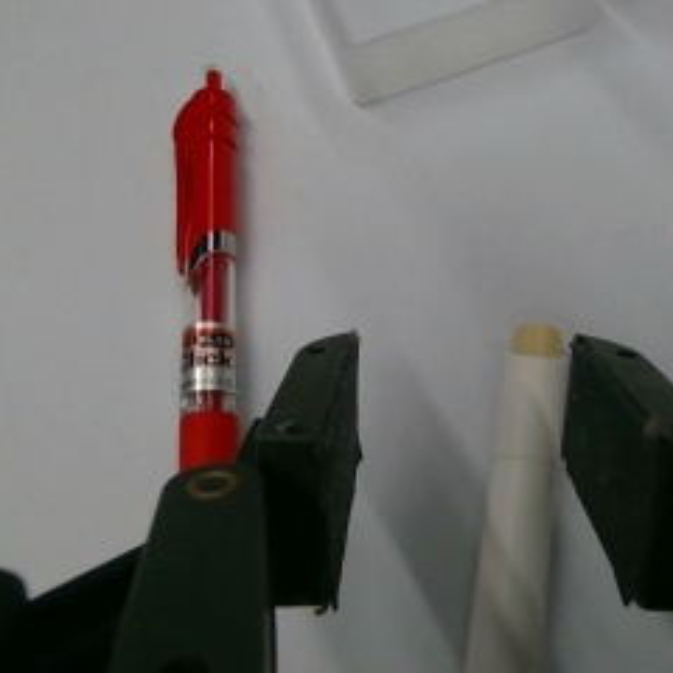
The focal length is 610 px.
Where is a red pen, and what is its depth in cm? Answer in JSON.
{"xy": [208, 121], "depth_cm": 15.2}
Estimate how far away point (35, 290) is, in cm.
14.9
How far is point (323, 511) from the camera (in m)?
0.07
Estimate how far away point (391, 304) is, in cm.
13.9
